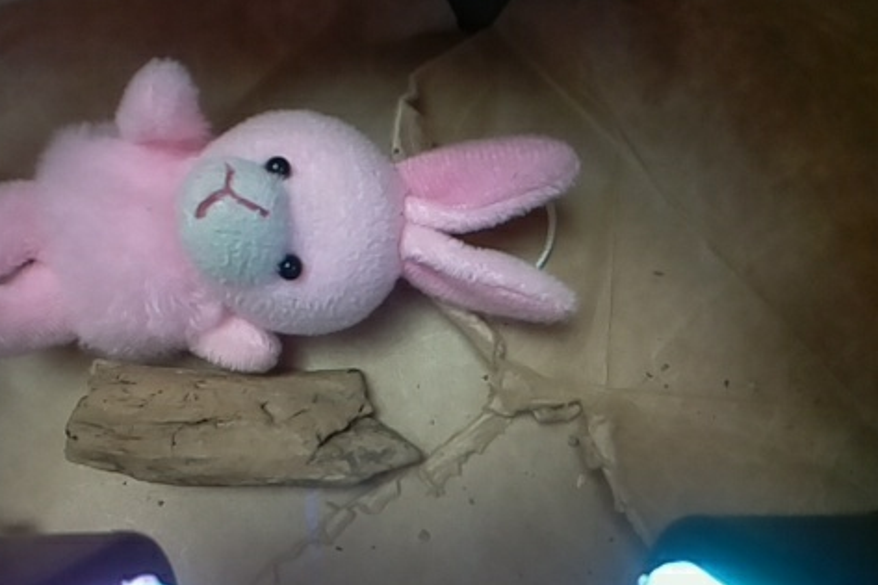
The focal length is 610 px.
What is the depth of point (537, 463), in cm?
12.4
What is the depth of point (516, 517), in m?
0.123
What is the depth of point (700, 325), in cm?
12.7
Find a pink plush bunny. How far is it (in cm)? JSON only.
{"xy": [227, 249], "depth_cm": 8.7}
